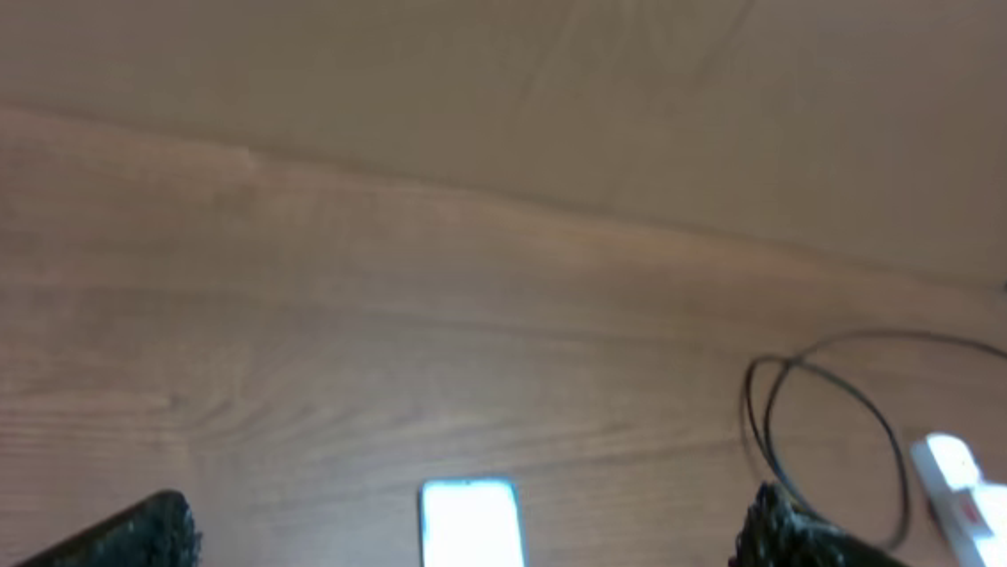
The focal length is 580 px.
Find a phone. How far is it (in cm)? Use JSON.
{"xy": [473, 566], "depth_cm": 41.3}
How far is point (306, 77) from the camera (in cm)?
49.5
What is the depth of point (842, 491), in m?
0.565
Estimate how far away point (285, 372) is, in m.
0.450
